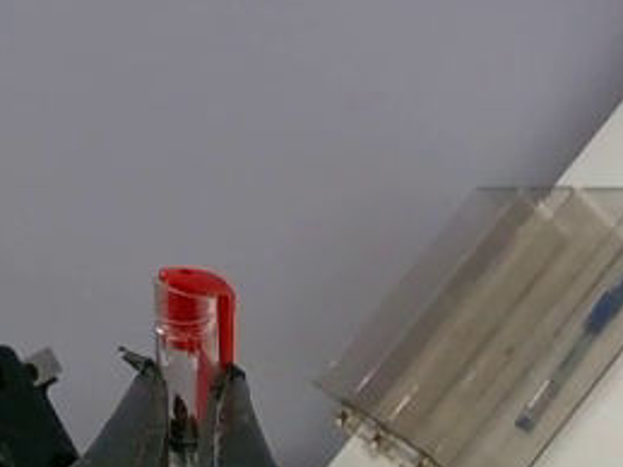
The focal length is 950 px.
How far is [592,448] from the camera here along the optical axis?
577 millimetres

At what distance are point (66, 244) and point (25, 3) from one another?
7.86 inches

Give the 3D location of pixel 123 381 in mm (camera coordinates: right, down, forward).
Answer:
(-162, 128, 800)

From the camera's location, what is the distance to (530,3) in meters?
0.930

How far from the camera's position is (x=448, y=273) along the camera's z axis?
2.896ft

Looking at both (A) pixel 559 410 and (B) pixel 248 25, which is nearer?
(A) pixel 559 410

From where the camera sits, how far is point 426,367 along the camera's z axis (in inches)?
29.99

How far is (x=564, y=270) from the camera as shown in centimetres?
73.0

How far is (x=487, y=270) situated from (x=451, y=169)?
15.3cm

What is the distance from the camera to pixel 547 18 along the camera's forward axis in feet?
3.073

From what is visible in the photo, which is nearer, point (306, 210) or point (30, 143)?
point (30, 143)

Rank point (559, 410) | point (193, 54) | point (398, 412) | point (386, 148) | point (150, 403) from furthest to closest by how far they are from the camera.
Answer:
point (386, 148) → point (193, 54) → point (398, 412) → point (559, 410) → point (150, 403)

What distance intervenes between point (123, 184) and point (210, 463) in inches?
28.08

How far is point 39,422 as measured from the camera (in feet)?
0.812

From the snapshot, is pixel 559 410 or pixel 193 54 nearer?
pixel 559 410

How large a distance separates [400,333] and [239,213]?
18.1 centimetres

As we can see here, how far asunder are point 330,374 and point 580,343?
26.1 cm

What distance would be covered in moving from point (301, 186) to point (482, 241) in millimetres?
169

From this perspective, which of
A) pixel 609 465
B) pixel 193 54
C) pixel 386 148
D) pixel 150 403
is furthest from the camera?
pixel 386 148

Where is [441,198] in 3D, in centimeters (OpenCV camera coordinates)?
(11.9, -3.1, 89.9)

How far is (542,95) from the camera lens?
3.065 feet

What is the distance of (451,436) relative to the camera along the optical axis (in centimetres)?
69.6

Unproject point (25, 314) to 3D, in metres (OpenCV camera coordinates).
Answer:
(-0.238, 0.067, 0.766)
